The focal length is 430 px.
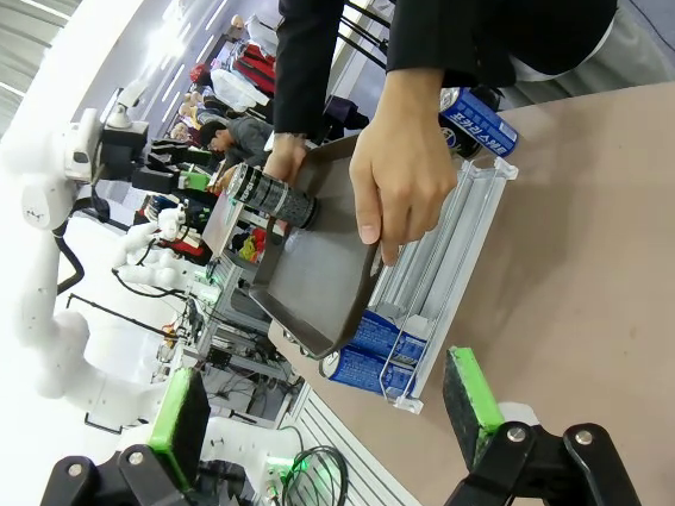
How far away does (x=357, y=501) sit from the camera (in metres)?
0.794

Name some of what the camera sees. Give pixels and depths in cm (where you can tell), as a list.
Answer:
- tray (319,274)
- can (270,195): 65.0 cm

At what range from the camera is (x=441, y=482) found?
475mm

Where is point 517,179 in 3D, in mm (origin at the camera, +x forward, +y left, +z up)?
(583, -258, 106)

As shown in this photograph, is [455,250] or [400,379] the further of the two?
[455,250]

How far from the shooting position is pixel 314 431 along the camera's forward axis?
1.037 meters

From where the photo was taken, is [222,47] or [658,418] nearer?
[658,418]

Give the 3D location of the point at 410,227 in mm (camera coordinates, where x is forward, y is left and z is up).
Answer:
(412, -69, 24)

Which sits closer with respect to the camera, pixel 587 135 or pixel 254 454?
pixel 587 135

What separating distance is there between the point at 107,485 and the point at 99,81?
4.234 metres

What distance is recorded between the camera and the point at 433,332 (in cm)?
59.7

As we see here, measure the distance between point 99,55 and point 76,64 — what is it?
22.2cm

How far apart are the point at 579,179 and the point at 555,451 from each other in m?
0.481

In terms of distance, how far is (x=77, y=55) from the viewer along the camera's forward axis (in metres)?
3.058

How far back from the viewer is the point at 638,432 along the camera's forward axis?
29.8cm

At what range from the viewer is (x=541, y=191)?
0.534m

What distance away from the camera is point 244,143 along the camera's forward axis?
283.8 centimetres

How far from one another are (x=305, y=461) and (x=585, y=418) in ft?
2.608
